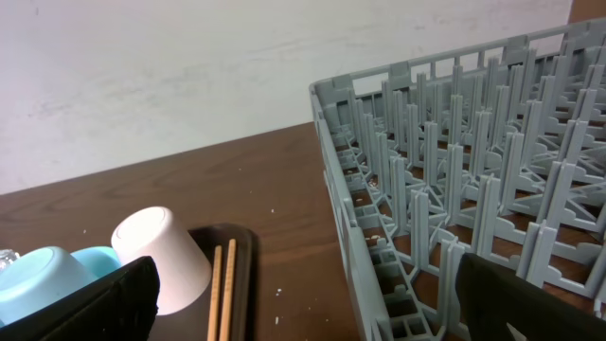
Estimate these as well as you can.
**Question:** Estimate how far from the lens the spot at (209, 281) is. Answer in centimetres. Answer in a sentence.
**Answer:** The spot at (209, 281) sits about 31 cm away.

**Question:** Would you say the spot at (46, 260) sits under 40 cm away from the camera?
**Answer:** Yes

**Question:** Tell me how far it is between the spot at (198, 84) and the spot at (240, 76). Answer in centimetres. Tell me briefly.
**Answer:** approx 8 cm

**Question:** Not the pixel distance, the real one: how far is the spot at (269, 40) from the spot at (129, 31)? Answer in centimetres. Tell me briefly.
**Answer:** Close to 23 cm.

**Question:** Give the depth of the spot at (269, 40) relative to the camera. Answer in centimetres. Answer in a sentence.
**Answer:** I'd say 54 cm.

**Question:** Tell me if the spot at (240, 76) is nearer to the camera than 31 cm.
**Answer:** No

